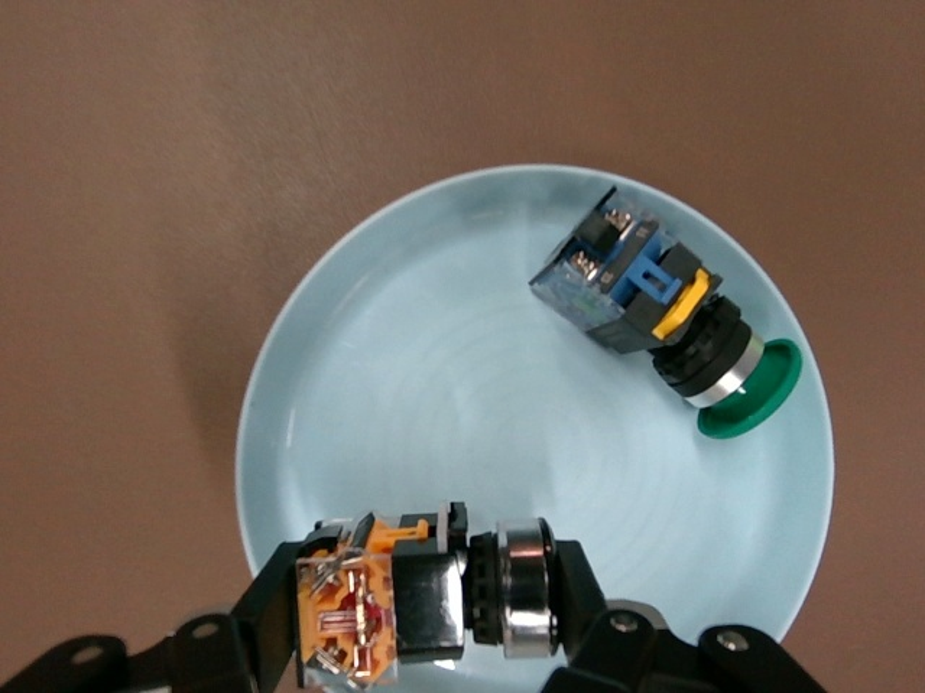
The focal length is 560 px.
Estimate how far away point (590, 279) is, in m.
0.16
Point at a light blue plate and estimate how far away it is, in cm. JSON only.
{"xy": [415, 381], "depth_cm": 18.5}
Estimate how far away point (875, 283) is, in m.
0.20
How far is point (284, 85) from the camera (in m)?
0.19
